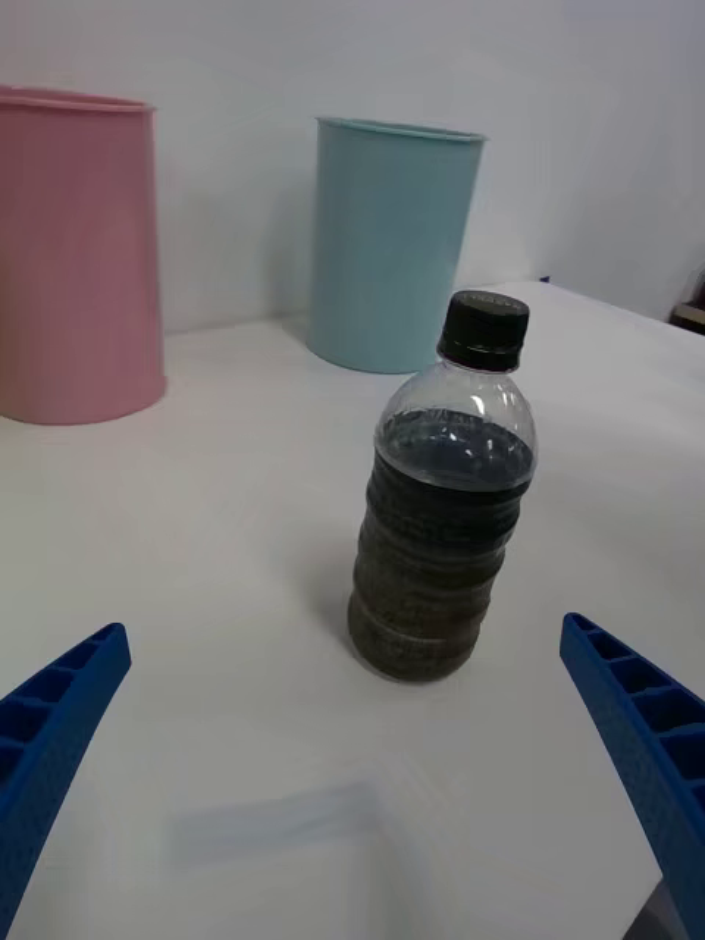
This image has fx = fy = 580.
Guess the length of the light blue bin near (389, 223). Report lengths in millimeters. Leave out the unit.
220

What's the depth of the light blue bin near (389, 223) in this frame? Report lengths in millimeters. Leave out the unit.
524

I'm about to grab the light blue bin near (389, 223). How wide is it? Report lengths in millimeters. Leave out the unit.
143

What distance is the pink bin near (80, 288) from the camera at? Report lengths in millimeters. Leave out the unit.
407

